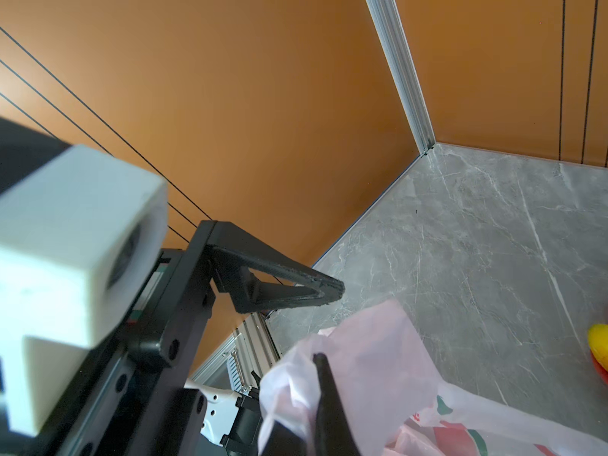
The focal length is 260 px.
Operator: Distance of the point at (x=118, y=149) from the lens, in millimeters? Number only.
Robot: 507
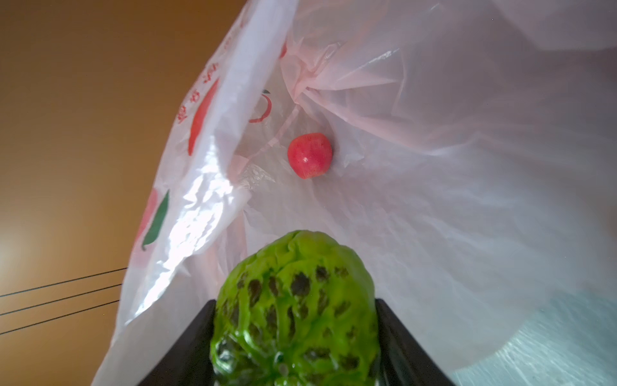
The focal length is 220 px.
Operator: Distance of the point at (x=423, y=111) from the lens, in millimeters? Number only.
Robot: 203
